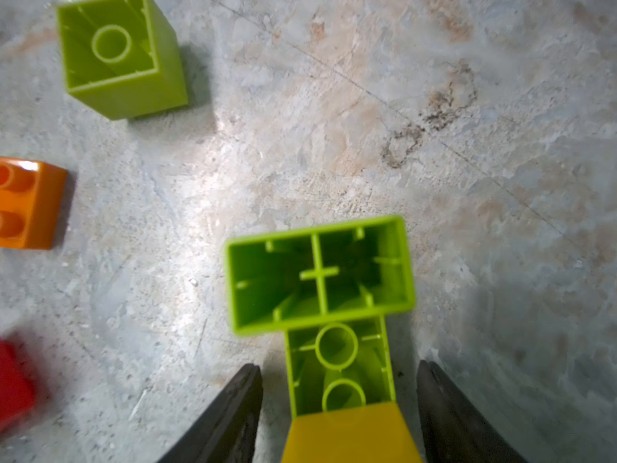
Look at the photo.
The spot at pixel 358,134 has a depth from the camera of 10.6 cm.
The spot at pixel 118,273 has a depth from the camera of 11.2 cm.
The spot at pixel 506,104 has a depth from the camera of 10.0 cm.
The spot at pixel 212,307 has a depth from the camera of 10.7 cm.
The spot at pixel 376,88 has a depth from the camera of 10.6 cm.
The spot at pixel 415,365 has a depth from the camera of 9.6 cm.
